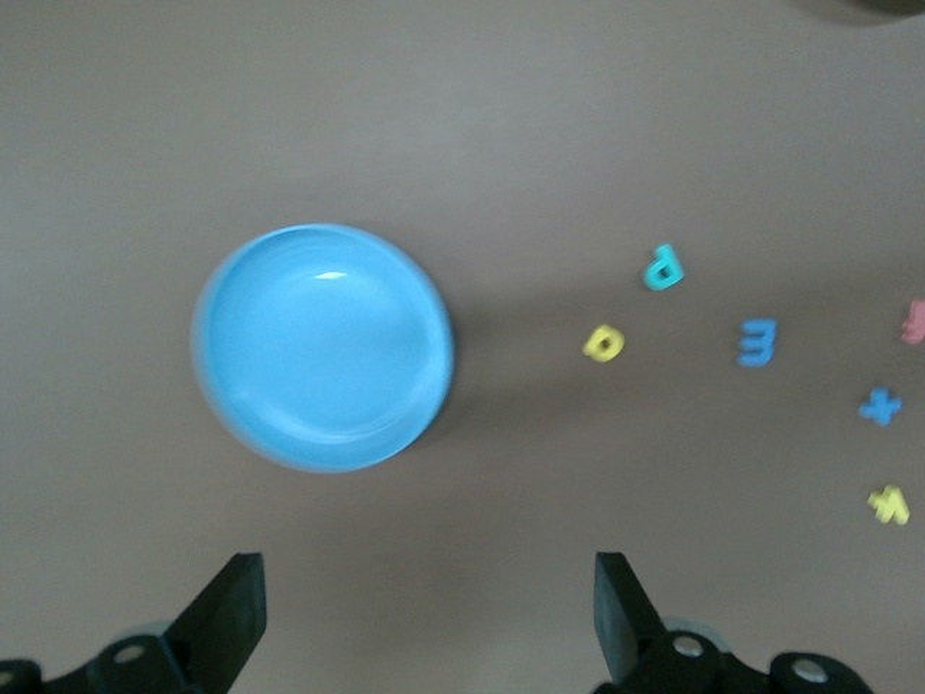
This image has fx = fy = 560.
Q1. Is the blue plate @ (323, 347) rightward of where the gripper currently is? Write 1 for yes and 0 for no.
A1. 0

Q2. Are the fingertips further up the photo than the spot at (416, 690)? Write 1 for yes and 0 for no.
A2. 1

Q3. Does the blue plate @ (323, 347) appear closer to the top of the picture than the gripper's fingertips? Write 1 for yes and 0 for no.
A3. 1

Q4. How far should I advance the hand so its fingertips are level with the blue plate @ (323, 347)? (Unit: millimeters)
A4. 294 mm

